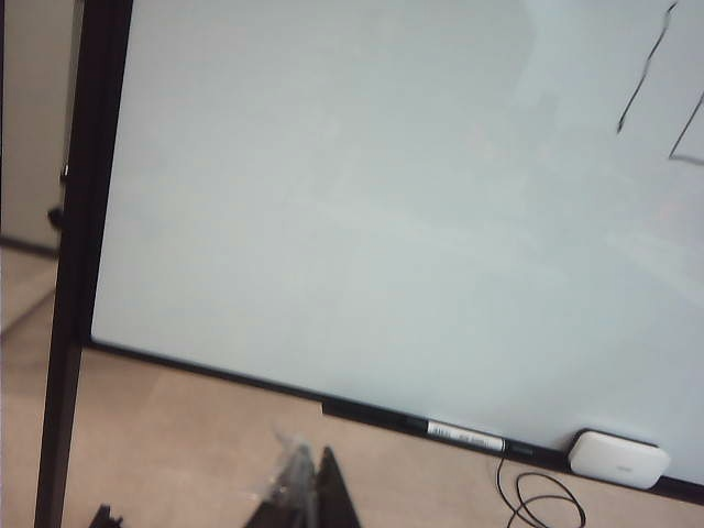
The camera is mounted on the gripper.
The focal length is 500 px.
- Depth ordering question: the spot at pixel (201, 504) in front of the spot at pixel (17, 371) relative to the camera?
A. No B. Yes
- B
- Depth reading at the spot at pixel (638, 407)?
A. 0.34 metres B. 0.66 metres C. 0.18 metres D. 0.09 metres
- B
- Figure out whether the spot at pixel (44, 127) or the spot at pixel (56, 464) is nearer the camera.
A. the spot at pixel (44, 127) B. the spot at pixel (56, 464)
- B
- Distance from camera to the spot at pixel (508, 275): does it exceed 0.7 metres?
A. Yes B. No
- B
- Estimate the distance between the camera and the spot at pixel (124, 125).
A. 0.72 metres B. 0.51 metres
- B
